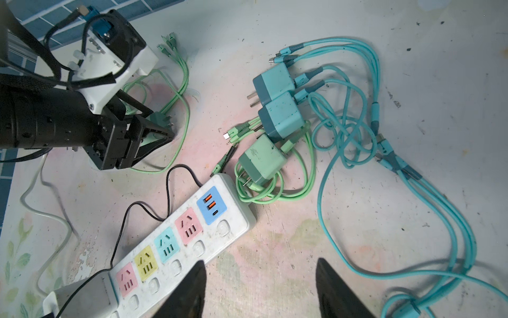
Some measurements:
Q: The light green charger seen at (261, 162) needs to end up where the strip seen at (192, 234) is; how far left/right, up/down and forward/back should it go by the camera's axes?
A: Left 8.8 centimetres, then down 8.5 centimetres, then forward 2.2 centimetres.
Q: In terms of width, is the light green charger smaller than 9 centimetres? (yes/no)
A: Yes.
